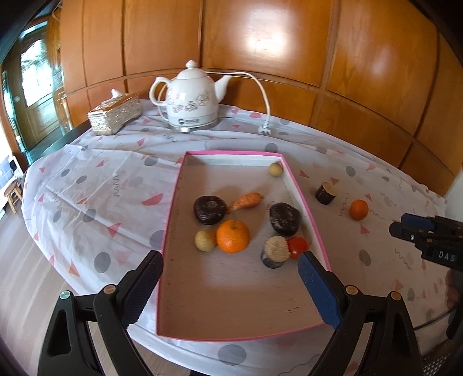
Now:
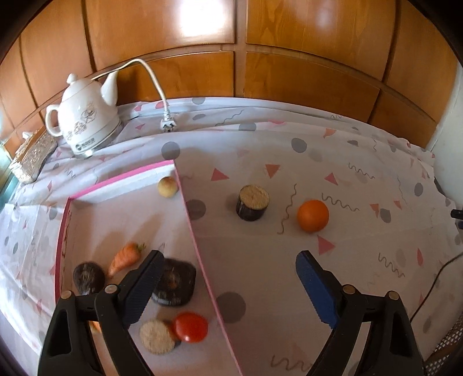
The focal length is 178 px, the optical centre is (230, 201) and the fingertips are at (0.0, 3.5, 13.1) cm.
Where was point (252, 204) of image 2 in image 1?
[329, 192]
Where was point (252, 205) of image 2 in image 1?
[329, 192]
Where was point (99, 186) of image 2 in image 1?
[219, 153]
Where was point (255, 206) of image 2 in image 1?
[330, 193]
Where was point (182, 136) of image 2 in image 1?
[278, 142]
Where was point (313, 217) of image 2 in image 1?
[360, 209]
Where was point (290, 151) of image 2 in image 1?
[345, 173]
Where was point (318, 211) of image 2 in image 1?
[363, 206]
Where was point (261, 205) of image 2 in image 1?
[333, 194]
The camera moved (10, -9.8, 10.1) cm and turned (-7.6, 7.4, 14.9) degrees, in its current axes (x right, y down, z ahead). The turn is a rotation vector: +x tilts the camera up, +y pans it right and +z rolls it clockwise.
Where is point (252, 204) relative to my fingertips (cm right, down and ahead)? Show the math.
Match in image 1: (329, 192)
Lens distortion: too large to triangulate
Estimated depth ≈ 19.3 cm
Right of the camera = (x − centre x) × depth ÷ focal length = (252 − 230) × 19.3 ÷ 178 = 2.4 cm
Down from the camera = (y − centre y) × depth ÷ focal length = (204 − 201) × 19.3 ÷ 178 = 0.3 cm
Offset = (right, down, depth) − fingertips = (2.4, 0.3, 19.3) − (0.0, 3.5, 13.1) = (2.4, -3.2, 6.2) cm
Is that point where the fingertips would close? no
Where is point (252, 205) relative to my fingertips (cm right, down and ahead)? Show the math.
Match in image 1: (329, 192)
Lens distortion: too large to triangulate
Estimated depth ≈ 19.2 cm
Right of the camera = (x − centre x) × depth ÷ focal length = (252 − 230) × 19.2 ÷ 178 = 2.4 cm
Down from the camera = (y − centre y) × depth ÷ focal length = (205 − 201) × 19.2 ÷ 178 = 0.4 cm
Offset = (right, down, depth) − fingertips = (2.4, 0.4, 19.2) − (0.0, 3.5, 13.1) = (2.4, -3.1, 6.1) cm
Is that point where the fingertips would close? no
